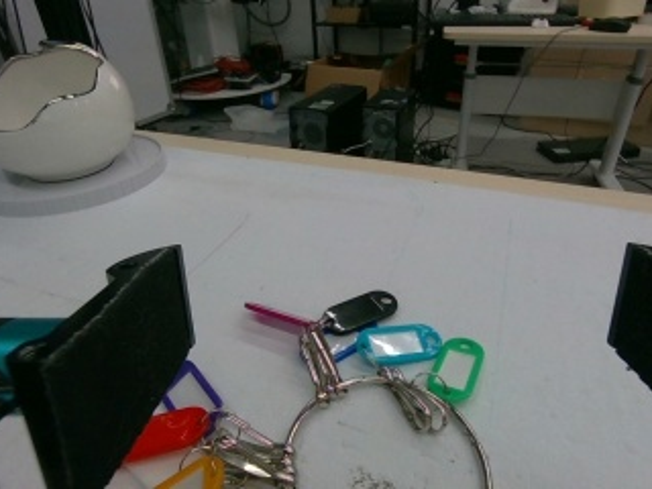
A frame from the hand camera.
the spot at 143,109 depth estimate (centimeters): 231
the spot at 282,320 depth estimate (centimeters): 25
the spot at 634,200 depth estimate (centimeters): 39
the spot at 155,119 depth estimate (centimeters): 239
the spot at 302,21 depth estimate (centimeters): 292
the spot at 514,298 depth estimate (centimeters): 26
